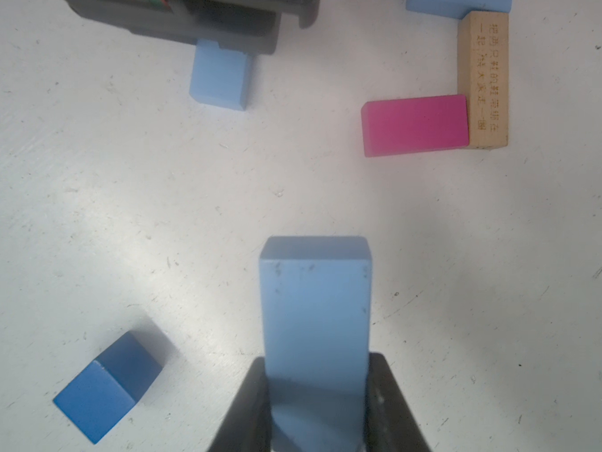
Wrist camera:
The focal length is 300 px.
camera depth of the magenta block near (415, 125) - 6.6 inches
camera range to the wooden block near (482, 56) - 6.8 inches
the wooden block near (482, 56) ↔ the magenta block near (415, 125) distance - 2.2 inches
